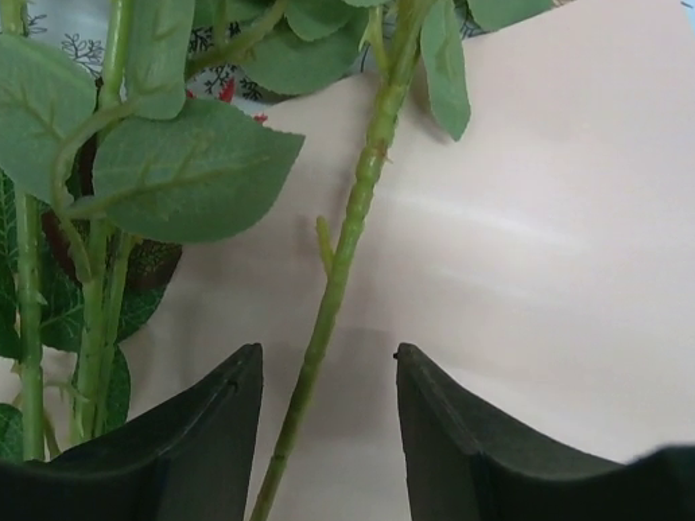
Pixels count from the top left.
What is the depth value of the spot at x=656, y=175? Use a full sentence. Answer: The range from the camera to the spot at x=656, y=175 is 173 millimeters.
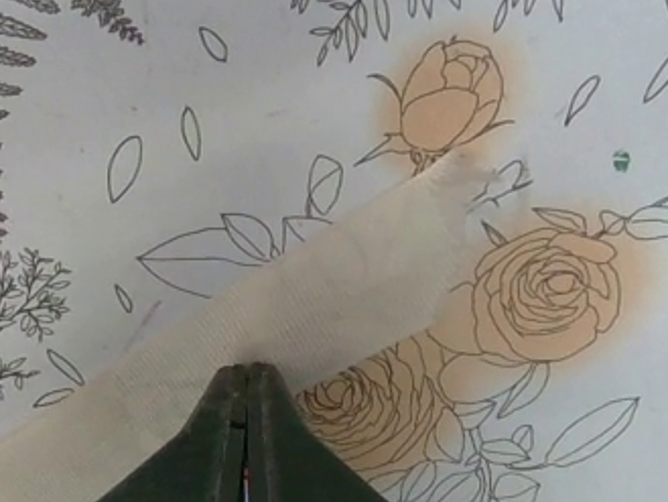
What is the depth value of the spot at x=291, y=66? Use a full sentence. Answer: The range from the camera to the spot at x=291, y=66 is 132 millimeters.
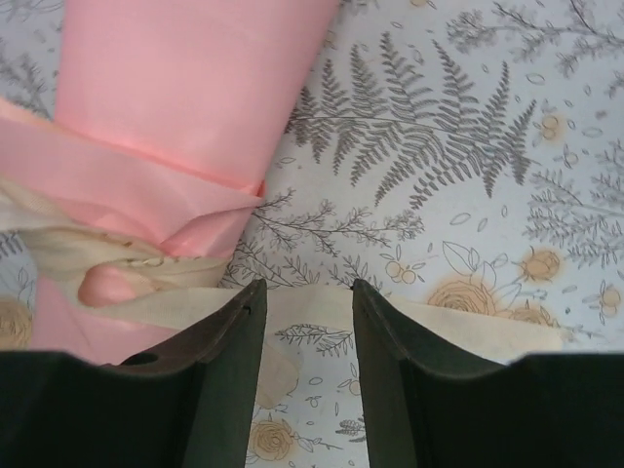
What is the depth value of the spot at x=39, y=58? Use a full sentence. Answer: The range from the camera to the spot at x=39, y=58 is 239 millimeters.
